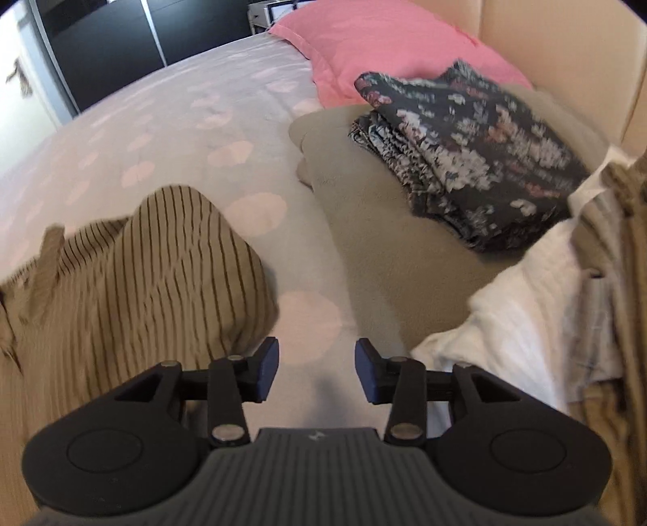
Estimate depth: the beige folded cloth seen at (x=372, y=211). 230 mm
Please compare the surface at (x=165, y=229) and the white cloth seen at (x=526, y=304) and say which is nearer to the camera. The white cloth seen at (x=526, y=304)
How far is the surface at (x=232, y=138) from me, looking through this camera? 440 mm
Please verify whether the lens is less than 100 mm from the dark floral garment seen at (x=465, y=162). No
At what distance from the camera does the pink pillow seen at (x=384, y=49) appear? 448 mm
